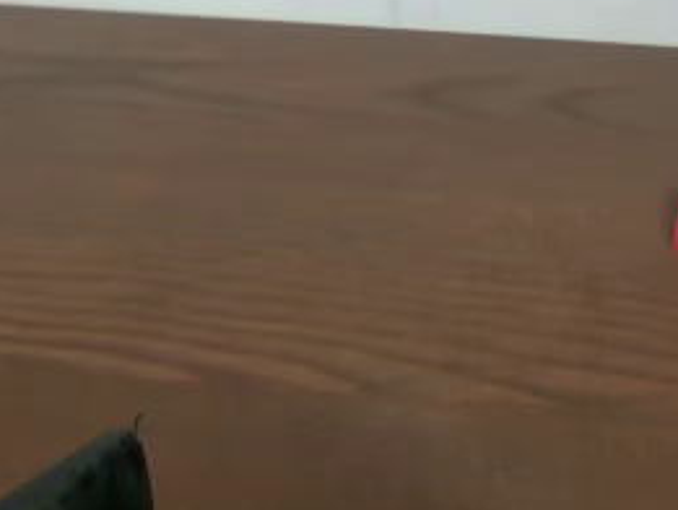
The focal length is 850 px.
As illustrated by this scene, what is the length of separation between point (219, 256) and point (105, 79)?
20.4 centimetres

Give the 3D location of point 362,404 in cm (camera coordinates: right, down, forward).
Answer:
(1.0, 5.5, 32.4)

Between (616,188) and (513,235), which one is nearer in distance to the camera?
(513,235)

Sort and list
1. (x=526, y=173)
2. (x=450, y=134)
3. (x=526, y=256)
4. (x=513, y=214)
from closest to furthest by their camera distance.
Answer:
(x=526, y=256) → (x=513, y=214) → (x=526, y=173) → (x=450, y=134)

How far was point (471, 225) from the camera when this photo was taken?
1.349ft

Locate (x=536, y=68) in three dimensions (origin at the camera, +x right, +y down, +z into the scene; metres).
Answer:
(0.134, -0.125, 0.550)

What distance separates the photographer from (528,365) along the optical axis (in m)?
0.335

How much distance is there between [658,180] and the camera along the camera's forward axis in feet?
1.439

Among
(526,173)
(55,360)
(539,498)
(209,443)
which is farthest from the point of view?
(526,173)

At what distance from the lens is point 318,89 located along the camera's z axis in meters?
0.531

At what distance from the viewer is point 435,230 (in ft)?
1.339

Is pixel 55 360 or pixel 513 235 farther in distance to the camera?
pixel 513 235

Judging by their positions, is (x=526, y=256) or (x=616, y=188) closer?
(x=526, y=256)

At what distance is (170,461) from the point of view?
1.008ft

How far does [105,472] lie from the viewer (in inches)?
3.62

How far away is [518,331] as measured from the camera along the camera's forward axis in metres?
0.351

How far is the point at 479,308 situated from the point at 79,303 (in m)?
0.169

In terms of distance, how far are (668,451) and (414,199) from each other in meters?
0.185

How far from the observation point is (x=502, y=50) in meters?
0.574

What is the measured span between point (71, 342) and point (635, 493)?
0.733ft

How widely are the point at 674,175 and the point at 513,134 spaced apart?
9.5cm

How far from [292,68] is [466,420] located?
1.024 ft

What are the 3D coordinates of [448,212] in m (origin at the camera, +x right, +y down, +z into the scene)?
(0.056, -0.022, 0.420)
